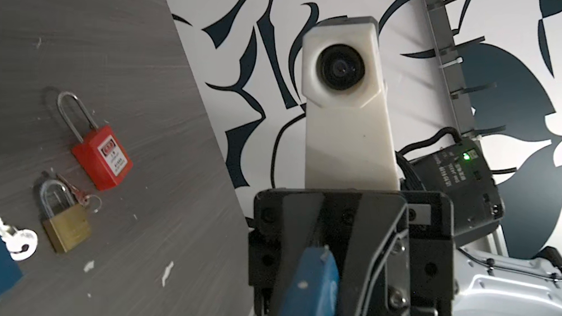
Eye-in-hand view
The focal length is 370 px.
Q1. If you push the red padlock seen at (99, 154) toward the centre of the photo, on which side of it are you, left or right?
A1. Left

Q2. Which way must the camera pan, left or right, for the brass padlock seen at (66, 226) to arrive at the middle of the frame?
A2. Left

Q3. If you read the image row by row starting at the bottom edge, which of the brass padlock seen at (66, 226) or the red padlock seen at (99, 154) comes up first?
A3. The brass padlock

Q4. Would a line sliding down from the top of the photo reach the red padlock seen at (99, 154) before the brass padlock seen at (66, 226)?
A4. Yes

